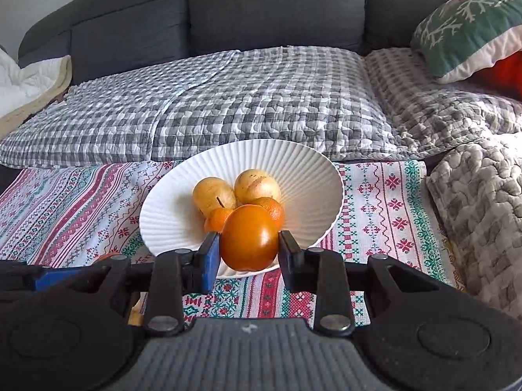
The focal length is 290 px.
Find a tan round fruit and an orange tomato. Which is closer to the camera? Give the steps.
Tan round fruit: pixel (254, 184), depth ≈ 28.5 cm
Orange tomato: pixel (249, 232), depth ≈ 13.5 cm
Depths: 13.5 < 28.5
Closer: orange tomato
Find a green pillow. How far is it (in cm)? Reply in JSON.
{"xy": [463, 27], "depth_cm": 30.5}
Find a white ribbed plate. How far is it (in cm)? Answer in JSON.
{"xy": [312, 191], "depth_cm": 29.8}
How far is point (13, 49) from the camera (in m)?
1.233
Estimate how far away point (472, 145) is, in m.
0.251
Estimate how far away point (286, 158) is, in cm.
34.5
